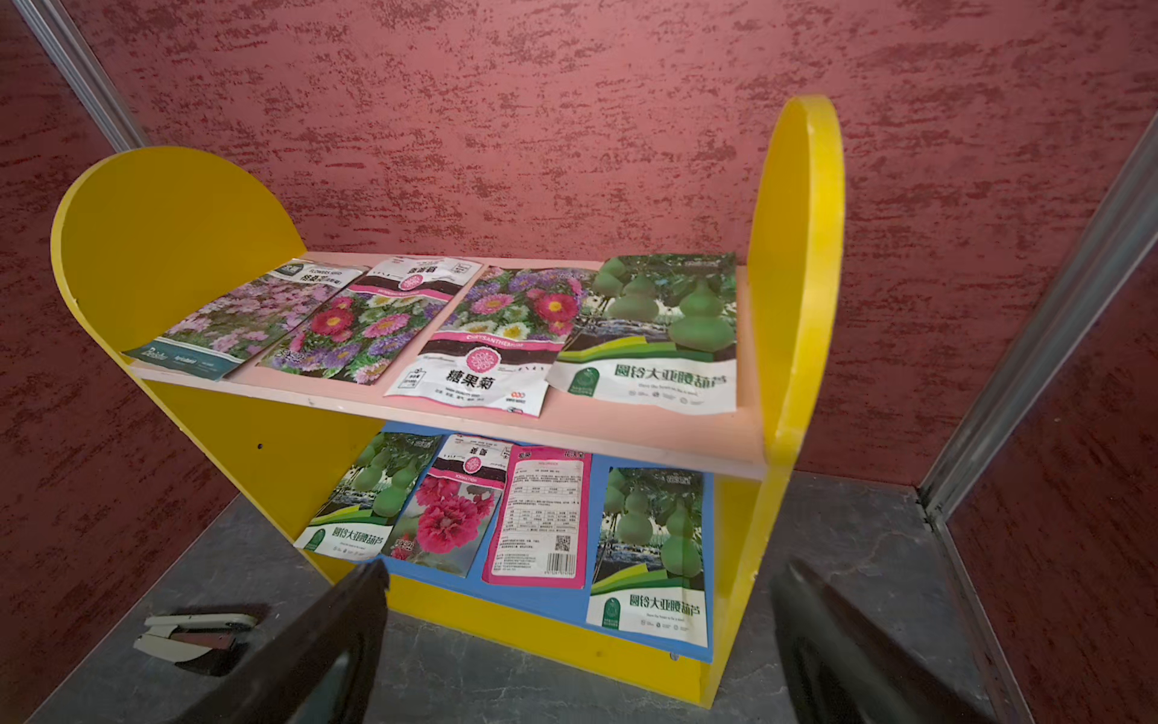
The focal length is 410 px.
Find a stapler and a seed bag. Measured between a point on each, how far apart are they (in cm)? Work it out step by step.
Stapler: at (195, 639), depth ≈ 54.2 cm
Seed bag: at (649, 350), depth ≈ 27.6 cm
Gap in the image plane ≈ 66.2 cm
Depth gap = 54.2 − 27.6 = 26.6 cm
Total distance = √(gap in the image plane² + depth gap²) = √(66.2² + 26.6²) = 71.3 cm
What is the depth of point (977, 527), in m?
0.552
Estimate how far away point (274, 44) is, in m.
0.480
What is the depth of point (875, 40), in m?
0.352
